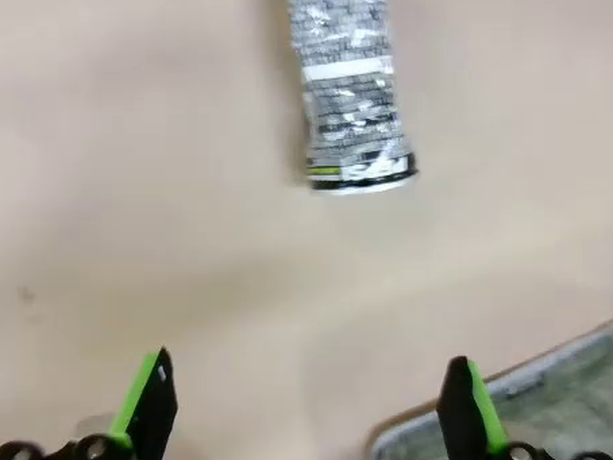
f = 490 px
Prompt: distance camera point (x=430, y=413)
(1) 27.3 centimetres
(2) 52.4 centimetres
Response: 1

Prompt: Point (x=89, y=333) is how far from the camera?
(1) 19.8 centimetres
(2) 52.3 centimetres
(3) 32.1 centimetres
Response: 1

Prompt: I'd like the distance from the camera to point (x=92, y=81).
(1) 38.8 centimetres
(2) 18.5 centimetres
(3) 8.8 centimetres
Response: 2

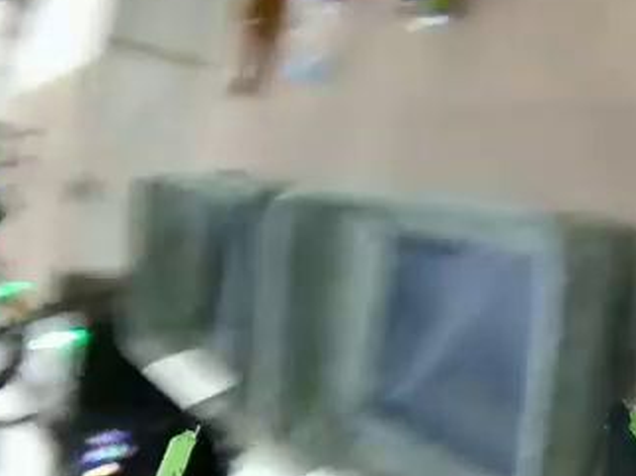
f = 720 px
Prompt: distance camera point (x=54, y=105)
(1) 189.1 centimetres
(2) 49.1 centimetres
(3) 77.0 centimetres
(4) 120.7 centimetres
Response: 1

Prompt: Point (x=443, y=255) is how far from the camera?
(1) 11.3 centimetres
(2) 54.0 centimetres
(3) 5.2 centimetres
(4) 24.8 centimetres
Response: 2

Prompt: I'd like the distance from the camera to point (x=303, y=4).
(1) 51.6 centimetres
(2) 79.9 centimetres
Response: 2

